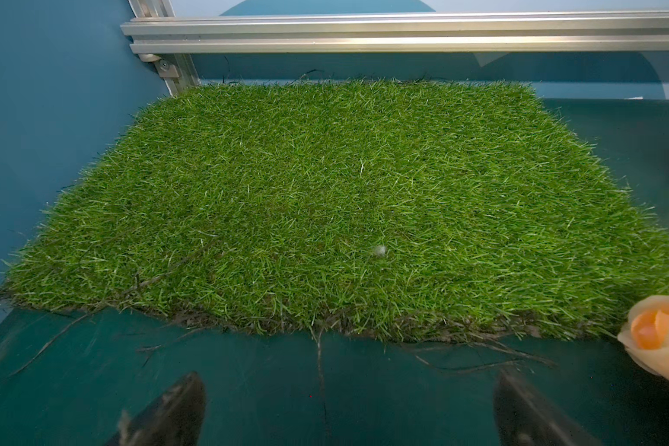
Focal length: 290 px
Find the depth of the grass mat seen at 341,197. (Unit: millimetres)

232 mm

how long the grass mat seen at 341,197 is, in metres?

0.481 m

